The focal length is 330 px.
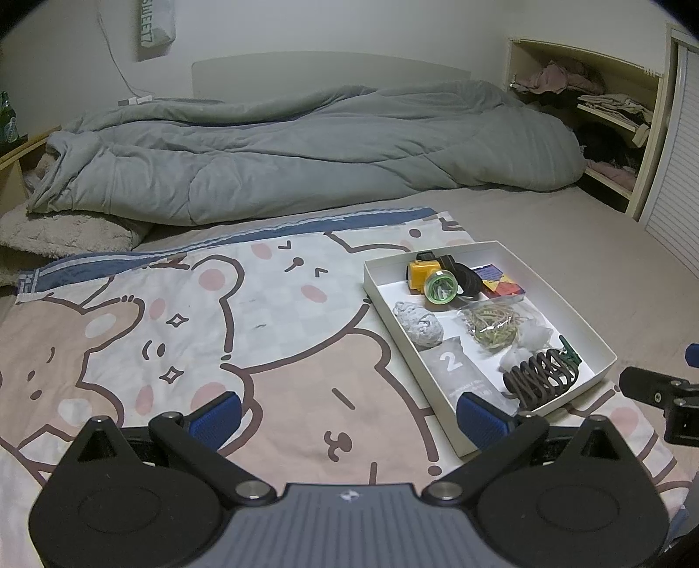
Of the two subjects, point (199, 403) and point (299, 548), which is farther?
point (199, 403)

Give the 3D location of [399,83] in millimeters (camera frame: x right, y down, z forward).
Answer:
(208, -957, 1064)

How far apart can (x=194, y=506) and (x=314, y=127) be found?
896 mm

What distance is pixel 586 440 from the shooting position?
6.8 cm

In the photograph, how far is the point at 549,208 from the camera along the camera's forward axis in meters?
0.84

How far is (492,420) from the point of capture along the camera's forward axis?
4.06 inches

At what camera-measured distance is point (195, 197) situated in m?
0.63

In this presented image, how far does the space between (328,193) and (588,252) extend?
26.73 inches

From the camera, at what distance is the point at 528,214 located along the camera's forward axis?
0.79 metres

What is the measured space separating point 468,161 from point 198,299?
0.80 metres

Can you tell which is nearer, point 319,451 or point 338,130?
point 319,451

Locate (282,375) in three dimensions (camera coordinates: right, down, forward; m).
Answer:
(-0.081, 0.069, 0.388)

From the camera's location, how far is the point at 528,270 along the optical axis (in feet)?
1.60

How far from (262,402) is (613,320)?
2.092ft

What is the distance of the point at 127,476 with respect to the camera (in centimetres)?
5.5

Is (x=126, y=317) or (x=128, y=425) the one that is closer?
(x=128, y=425)

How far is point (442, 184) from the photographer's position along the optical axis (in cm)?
84.9

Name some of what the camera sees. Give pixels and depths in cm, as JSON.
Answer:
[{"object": "cartoon bear cloth", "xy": [196, 331], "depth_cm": 43.6}, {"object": "white shallow box", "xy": [560, 303], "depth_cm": 43.3}, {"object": "yellow headlamp", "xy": [430, 279], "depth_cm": 44.9}]
